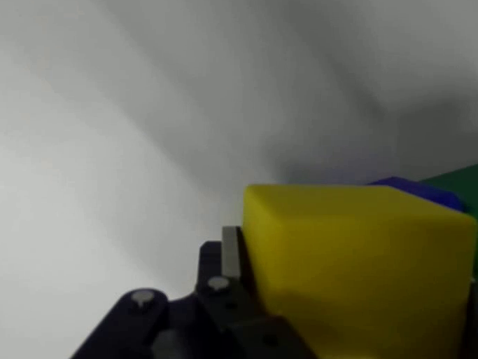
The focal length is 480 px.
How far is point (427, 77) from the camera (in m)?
0.215
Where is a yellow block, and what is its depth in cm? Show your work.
Pixel: (360, 250)
Edge pixels: (254, 275), (471, 277)
Span in pixels = √((471 - 254)² + (277 - 275)²) = 217 px
Actual span ≈ 5.4 cm
Distance = focal length · actual span / span in pixels = 480 · 5.4 / 217 = 11.9 cm
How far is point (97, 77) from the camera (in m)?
0.197
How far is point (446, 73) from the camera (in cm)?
21.6
